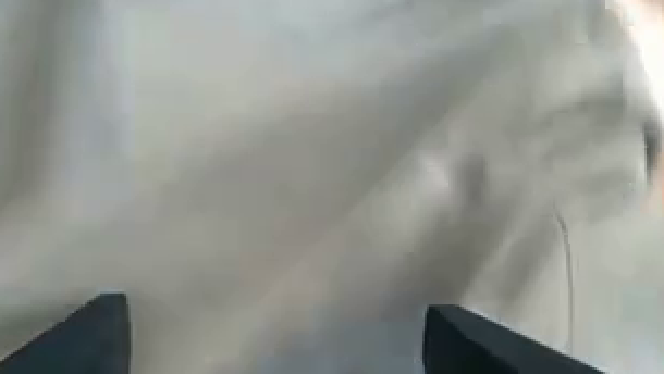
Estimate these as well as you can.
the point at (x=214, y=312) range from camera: 18.5 cm
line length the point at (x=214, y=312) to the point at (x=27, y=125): 6.8 cm
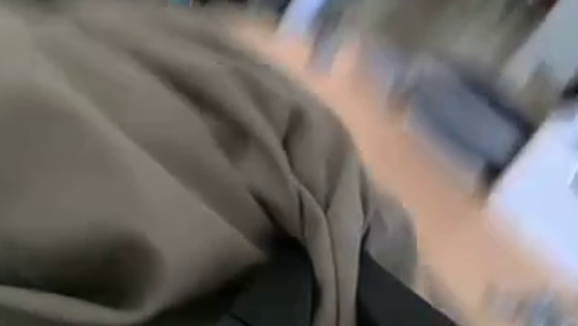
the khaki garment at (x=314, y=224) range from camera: 9.6 cm
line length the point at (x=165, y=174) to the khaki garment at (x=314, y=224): 3.0 cm
